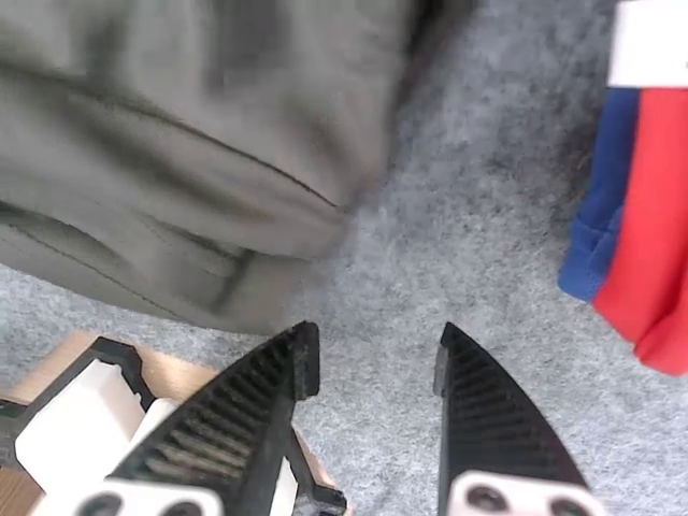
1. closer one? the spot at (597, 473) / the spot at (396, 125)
spot at (396, 125)
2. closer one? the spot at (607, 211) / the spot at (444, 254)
spot at (607, 211)
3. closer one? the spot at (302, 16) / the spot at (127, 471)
spot at (127, 471)
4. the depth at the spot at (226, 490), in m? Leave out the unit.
0.078
